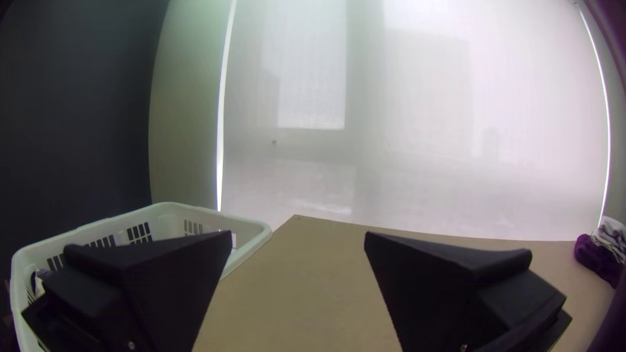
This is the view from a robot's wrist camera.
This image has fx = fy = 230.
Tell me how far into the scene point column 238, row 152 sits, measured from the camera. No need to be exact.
It's roughly 0.80 meters from the lens.

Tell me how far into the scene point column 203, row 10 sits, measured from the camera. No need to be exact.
It's roughly 0.75 meters from the lens.

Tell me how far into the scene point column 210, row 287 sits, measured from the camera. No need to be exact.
It's roughly 0.08 meters from the lens.

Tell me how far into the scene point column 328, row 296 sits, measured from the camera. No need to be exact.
It's roughly 0.25 meters from the lens.

